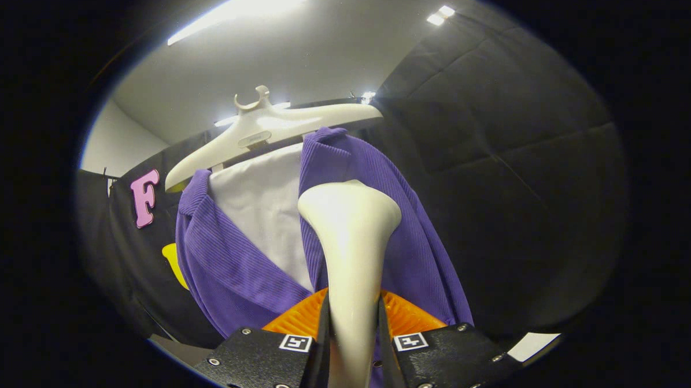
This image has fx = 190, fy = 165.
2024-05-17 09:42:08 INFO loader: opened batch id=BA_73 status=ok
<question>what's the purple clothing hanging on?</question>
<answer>it's hanging on a cream-coloured hanger.</answer>
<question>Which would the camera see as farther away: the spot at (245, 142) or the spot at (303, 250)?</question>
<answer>the spot at (245, 142)</answer>
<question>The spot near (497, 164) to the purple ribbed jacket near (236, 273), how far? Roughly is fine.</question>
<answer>roughly 67 cm</answer>
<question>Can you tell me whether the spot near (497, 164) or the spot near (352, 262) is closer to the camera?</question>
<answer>the spot near (352, 262)</answer>
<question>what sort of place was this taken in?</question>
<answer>it's an indoor space with dark sheeting on the walls and bright lights on the ceiling.</answer>
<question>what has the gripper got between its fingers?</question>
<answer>a smooth cream object with a flared top</answer>
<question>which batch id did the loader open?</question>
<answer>BA_73</answer>
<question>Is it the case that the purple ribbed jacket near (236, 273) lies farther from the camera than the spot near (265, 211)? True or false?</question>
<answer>false</answer>
